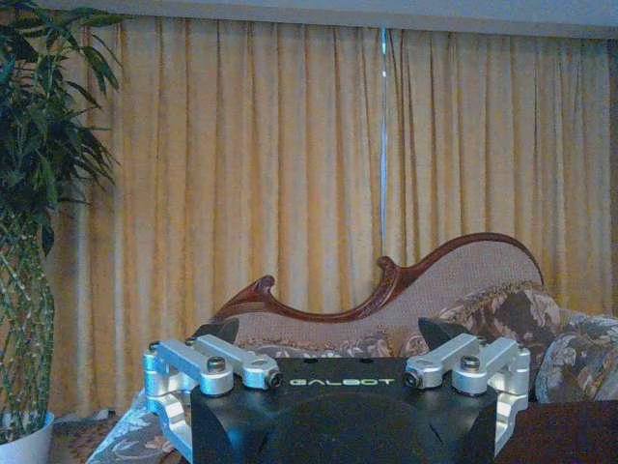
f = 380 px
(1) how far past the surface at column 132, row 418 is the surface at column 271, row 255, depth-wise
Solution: Just about 4.0 feet.
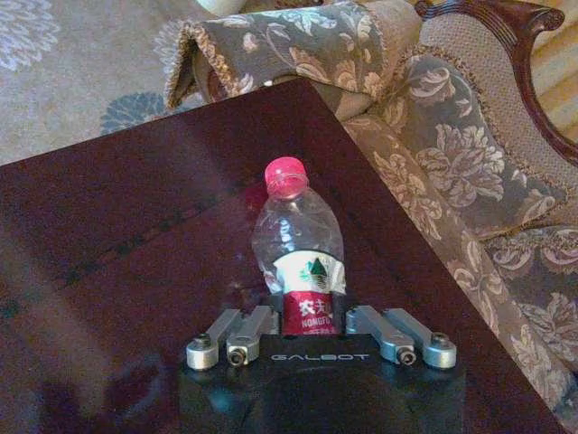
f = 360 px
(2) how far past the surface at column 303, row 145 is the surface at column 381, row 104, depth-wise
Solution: Just about 2.8 feet.
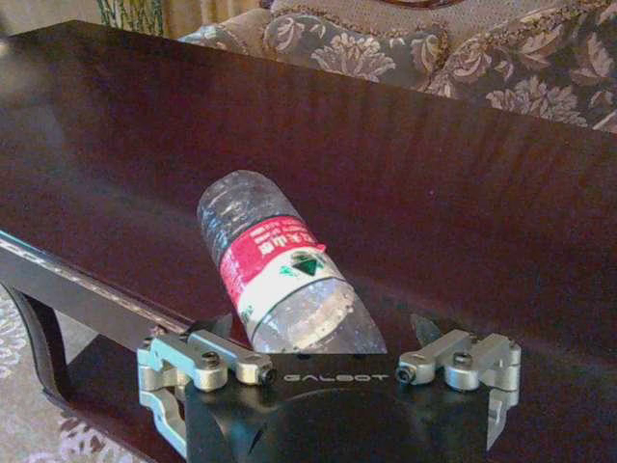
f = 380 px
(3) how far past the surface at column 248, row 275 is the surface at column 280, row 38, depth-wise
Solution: Just about 4.1 feet.
